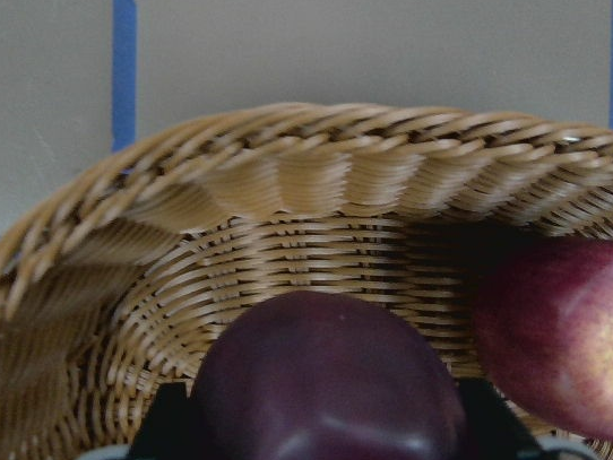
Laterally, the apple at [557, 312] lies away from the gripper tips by 8.3 centimetres right.
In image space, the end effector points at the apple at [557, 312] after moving up.
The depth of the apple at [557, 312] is 18.1 centimetres.
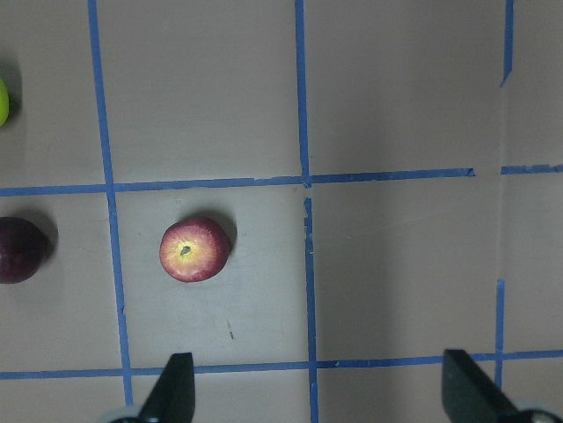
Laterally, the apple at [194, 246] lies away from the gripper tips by 11.3 centimetres left.
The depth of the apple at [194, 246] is 45.0 centimetres.
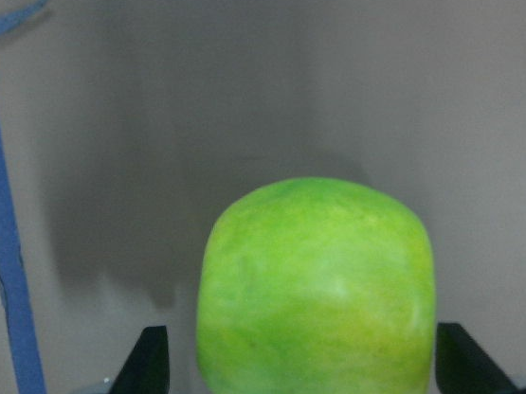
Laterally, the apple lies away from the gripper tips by 0.3 centimetres right.
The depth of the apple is 13.4 centimetres.
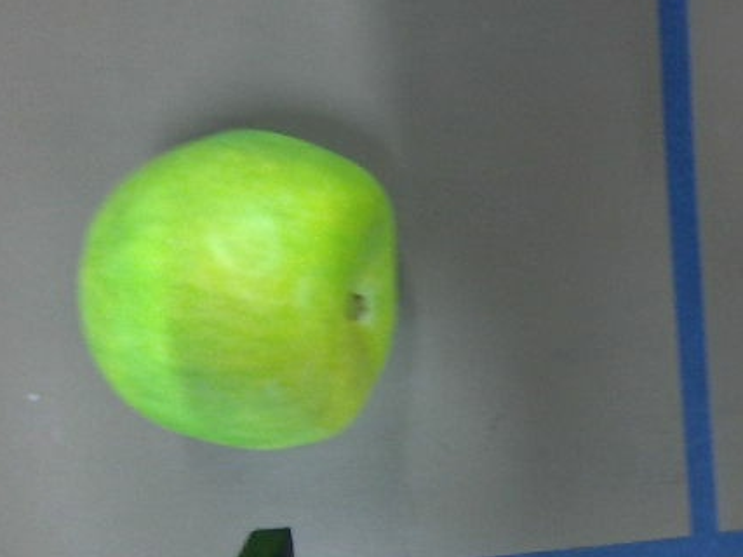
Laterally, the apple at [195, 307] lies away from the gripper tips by 8.0 centimetres left.
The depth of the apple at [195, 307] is 19.5 centimetres.
